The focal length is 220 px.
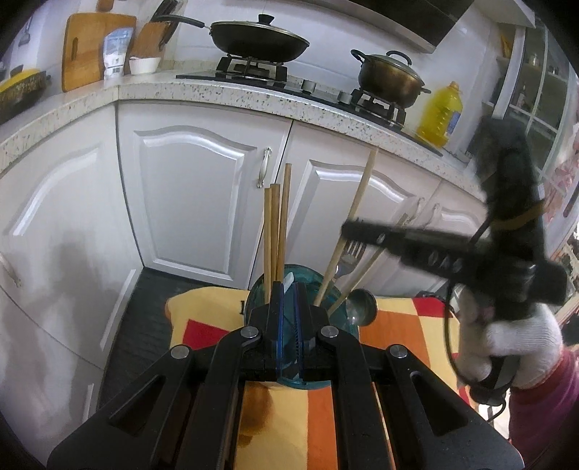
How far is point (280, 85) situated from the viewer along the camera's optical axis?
48.7cm

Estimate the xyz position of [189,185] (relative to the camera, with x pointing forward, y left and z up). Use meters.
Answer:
(0.541, 0.258, 0.136)

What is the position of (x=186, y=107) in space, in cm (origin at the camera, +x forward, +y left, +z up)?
(39.7, 22.1, 28.5)

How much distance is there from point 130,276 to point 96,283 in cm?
22.8

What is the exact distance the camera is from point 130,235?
2.120ft

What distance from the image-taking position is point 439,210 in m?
0.582

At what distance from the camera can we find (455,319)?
40.7cm

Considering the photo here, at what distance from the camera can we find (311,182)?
538 mm

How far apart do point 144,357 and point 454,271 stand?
33.45 inches

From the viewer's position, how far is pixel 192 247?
707 millimetres

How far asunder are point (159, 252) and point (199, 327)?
0.570 meters

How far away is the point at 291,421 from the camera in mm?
218

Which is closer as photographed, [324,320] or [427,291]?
[324,320]

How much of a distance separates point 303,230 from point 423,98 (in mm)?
930

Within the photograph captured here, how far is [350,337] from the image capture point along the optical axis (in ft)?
0.249

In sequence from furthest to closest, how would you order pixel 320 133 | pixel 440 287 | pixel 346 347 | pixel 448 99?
pixel 440 287
pixel 448 99
pixel 320 133
pixel 346 347

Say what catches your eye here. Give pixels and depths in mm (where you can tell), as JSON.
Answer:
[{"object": "speckled countertop", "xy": [253, 98], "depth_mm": 377}, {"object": "brass pot", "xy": [389, 78], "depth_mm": 515}, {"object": "teal glass holder", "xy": [308, 278]}, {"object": "wok", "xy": [259, 38]}, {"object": "checked orange-yellow cloth", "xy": [394, 325], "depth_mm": 369}]

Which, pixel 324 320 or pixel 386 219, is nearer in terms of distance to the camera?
pixel 324 320
